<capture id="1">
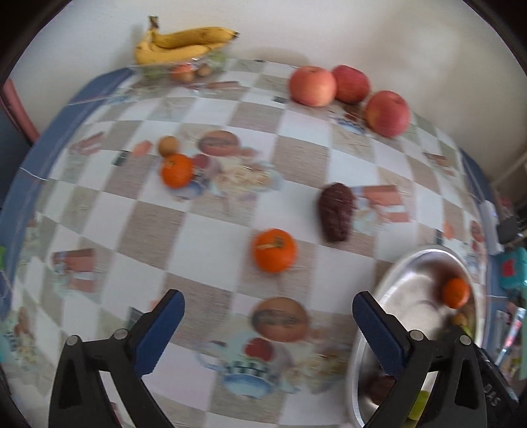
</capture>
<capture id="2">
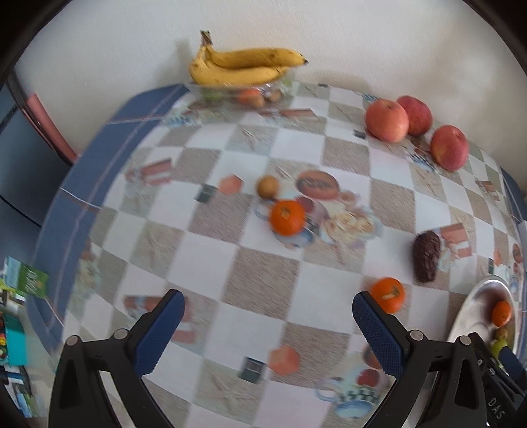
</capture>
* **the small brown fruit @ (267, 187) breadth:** 25 mm.
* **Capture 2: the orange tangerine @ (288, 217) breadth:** 38 mm.
